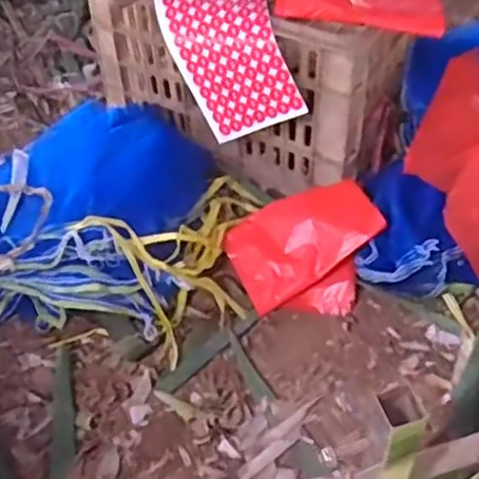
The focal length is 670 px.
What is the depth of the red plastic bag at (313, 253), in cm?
98.0
